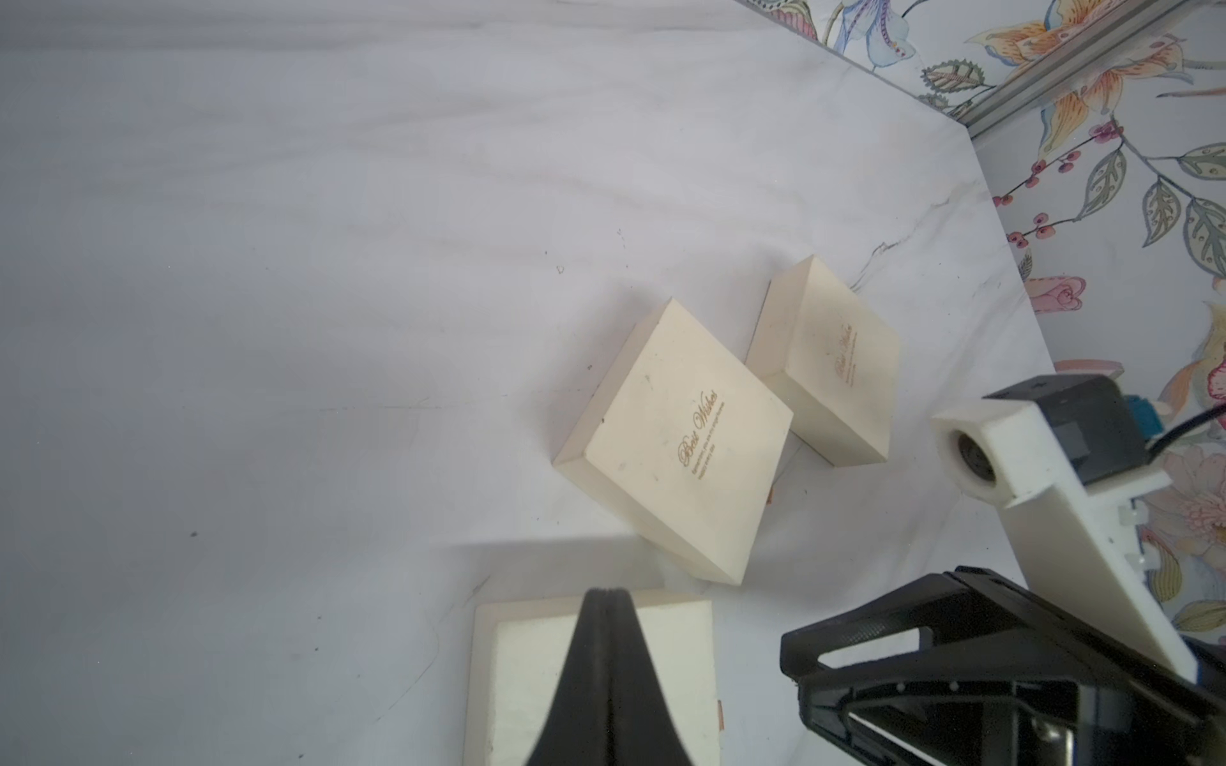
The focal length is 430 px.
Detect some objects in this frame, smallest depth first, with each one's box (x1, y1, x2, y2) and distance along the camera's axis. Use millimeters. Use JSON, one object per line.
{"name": "cream gift box", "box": [463, 590, 720, 766], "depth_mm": 140}
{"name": "cream gift box", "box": [554, 300, 792, 585], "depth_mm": 191}
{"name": "cream gift box", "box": [746, 257, 900, 466], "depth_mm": 254}

